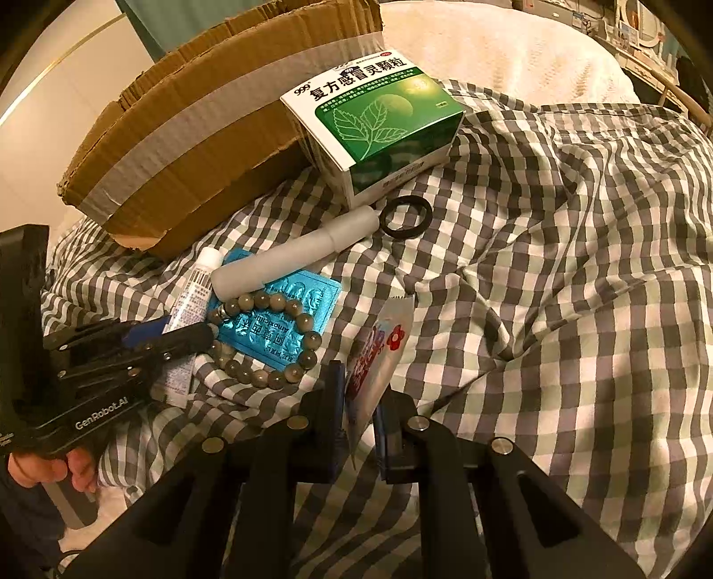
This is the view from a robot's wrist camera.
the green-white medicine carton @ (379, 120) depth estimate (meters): 0.136
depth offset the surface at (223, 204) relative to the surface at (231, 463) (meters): 0.141
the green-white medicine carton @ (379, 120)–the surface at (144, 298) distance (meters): 0.222
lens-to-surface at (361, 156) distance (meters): 0.137
